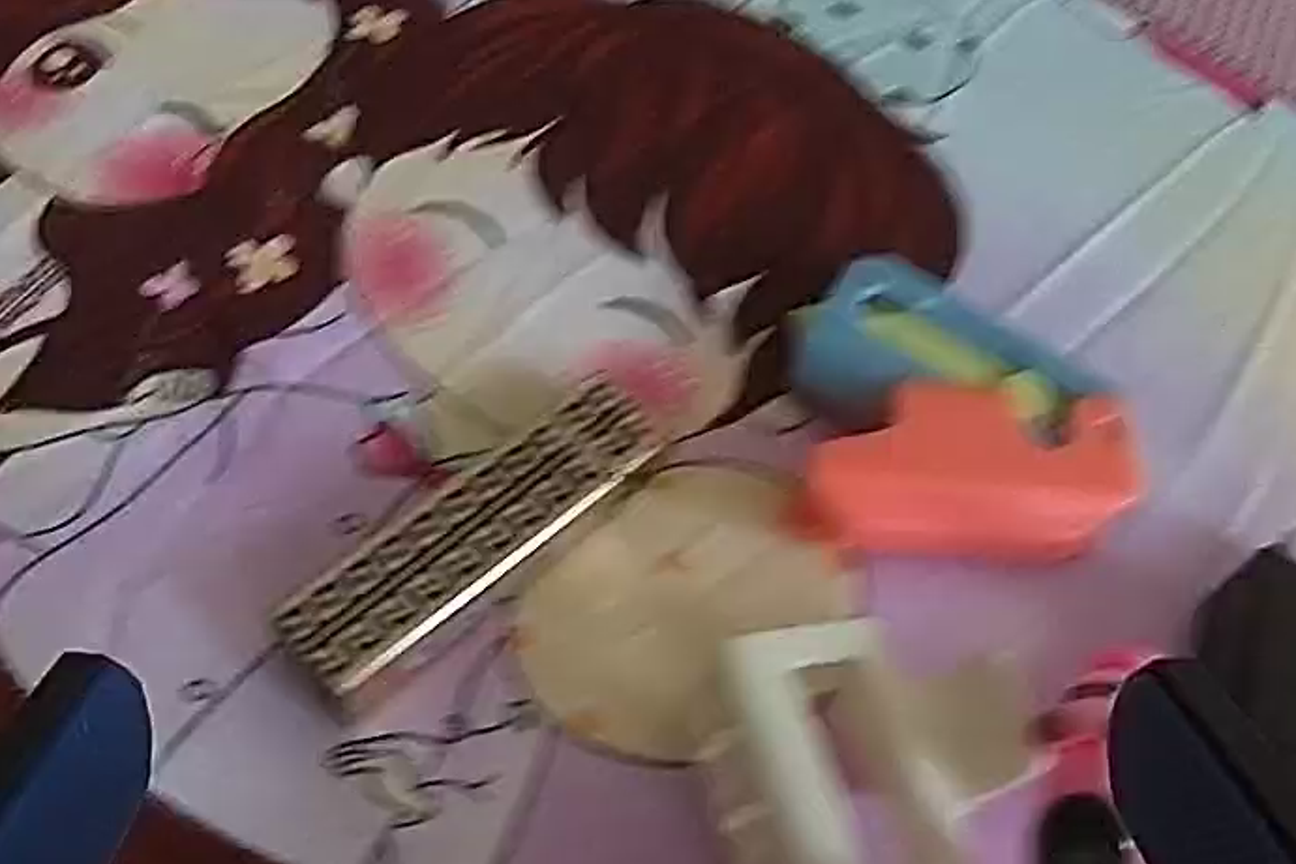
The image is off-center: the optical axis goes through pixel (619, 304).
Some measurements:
Compute the position of the small gold patterned lighter relative to the camera in centimetres. Axis convention: x right, y down, z forward. (-4.3, 4.7, 18.2)
